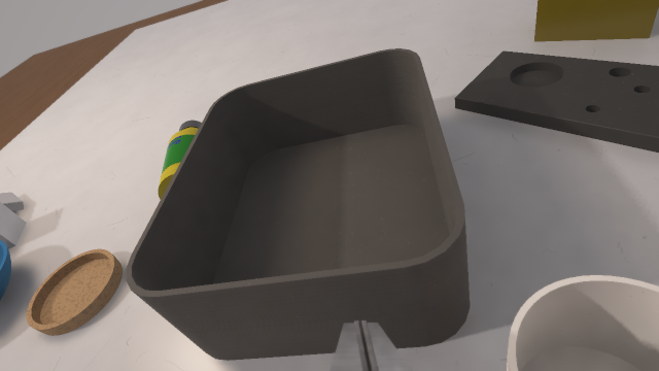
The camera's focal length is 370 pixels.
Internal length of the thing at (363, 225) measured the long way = 7.7 in
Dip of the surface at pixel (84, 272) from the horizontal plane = 0°
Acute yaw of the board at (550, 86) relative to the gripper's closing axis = 46°
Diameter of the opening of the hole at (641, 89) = 0.4 in
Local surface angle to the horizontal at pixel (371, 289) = 90°
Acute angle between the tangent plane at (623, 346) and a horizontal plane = 88°
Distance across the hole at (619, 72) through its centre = 0.6 in
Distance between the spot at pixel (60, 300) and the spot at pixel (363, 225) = 9.7 in
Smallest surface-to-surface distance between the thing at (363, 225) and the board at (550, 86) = 1.5 in
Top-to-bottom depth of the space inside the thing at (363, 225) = 2.7 in
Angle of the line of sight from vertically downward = 49°
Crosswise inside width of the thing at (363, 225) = 6.4 in
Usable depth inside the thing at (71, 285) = 0.3 in
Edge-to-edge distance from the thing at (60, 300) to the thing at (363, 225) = 3.3 in
